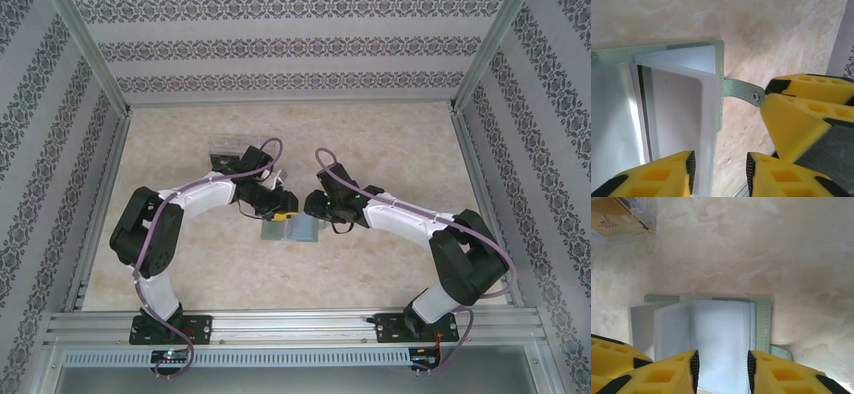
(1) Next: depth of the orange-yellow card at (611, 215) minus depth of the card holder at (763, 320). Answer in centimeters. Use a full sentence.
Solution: In this image, the orange-yellow card at (611, 215) is behind the card holder at (763, 320) by roughly 4.1 cm.
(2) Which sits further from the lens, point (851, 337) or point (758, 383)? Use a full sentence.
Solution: Between point (758, 383) and point (851, 337), the more distant from the lens is point (851, 337).
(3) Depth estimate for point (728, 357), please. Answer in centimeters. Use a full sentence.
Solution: Point (728, 357) lies at roughly 15.4 cm from the camera.
